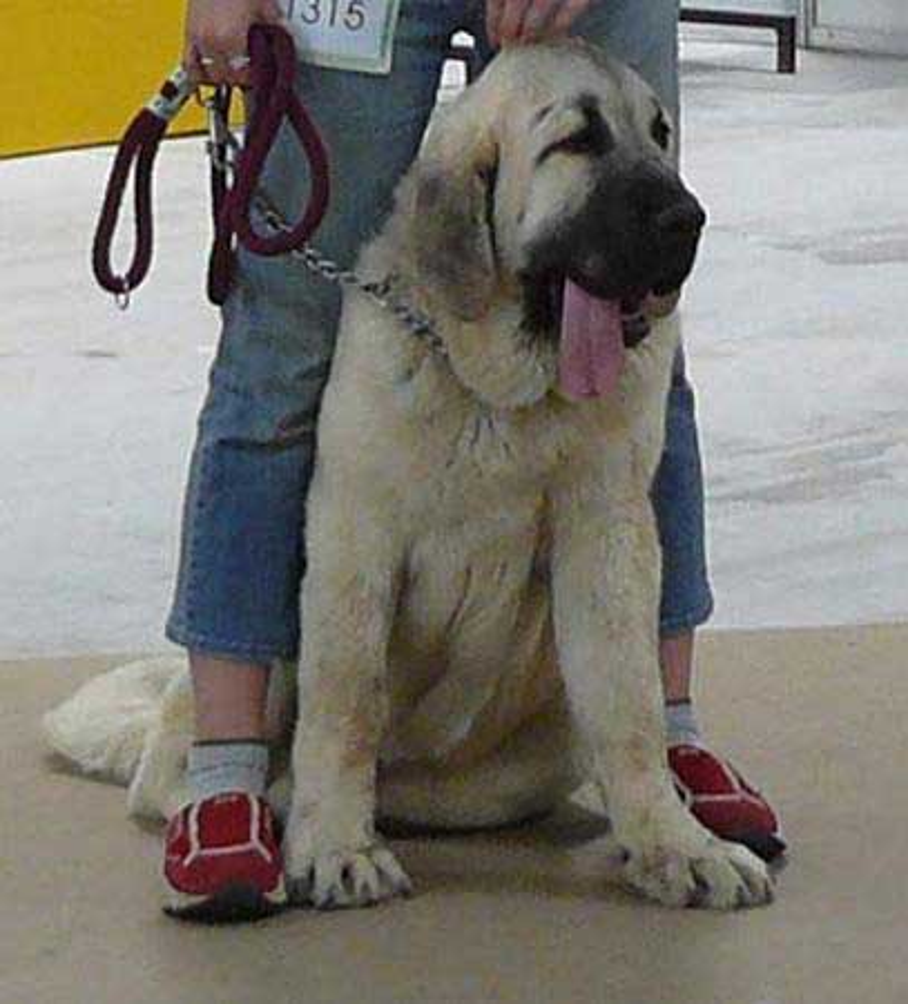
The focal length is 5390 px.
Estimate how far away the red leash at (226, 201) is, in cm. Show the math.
Endpoints: (285, 30), (105, 292)
Real span ~ 28.7 cm
Apparent span = sqrt((285 - 105)**2 + (292 - 30)**2) = 318 px
Depth = focal length * real span / apparent span = 5390 * 28.7 / 318 = 486.5 cm
